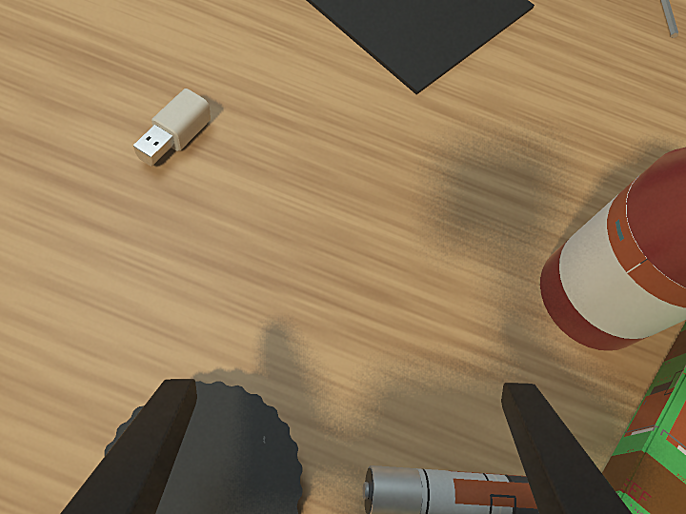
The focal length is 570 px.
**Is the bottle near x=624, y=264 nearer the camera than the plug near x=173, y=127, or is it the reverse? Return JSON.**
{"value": "bottle"}

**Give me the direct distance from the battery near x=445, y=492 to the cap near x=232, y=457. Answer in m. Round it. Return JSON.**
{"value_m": 0.06}

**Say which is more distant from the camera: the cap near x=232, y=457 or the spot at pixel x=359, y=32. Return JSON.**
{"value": "spot at pixel x=359, y=32"}

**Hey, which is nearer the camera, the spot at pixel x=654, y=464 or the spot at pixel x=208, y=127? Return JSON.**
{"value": "spot at pixel x=654, y=464"}

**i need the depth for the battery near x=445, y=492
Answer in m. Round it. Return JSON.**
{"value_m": 0.16}

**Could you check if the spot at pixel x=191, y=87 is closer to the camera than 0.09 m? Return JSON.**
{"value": false}

